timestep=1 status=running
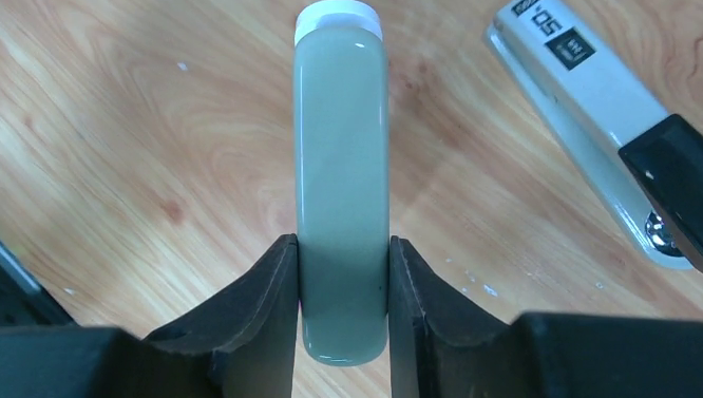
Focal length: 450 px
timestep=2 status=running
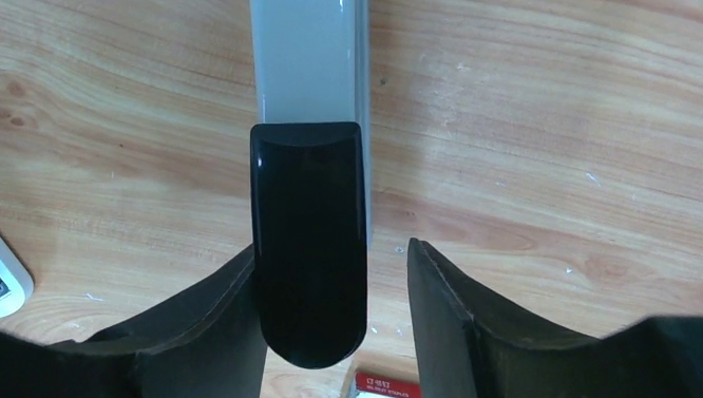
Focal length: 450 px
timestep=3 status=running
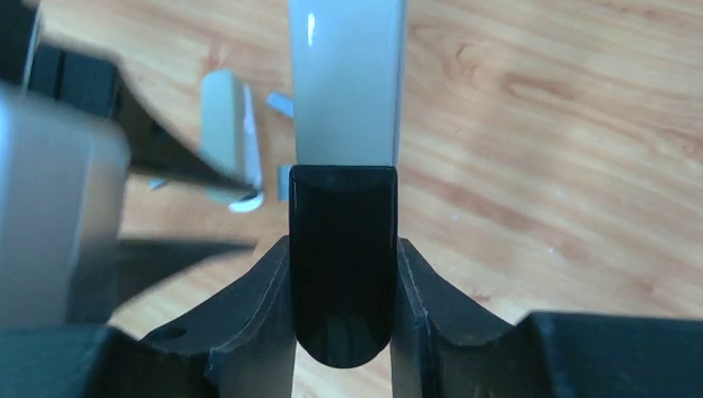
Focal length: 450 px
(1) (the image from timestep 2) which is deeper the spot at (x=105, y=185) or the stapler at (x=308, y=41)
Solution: the spot at (x=105, y=185)
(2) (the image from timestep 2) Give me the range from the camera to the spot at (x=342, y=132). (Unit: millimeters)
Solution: 110 mm
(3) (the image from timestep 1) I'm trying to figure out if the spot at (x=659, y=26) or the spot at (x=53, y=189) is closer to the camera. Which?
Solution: the spot at (x=659, y=26)
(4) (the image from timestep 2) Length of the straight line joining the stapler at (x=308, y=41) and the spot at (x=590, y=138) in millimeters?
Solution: 108 mm
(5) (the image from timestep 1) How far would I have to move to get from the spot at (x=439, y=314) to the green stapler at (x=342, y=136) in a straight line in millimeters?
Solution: 62 mm
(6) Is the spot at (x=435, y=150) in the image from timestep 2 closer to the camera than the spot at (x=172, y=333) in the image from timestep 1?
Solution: nope
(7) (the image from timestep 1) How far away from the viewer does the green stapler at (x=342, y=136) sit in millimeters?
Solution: 129 mm
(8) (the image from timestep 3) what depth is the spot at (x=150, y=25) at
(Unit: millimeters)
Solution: 400 mm
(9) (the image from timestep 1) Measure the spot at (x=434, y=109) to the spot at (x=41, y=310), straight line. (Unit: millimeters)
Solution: 303 mm
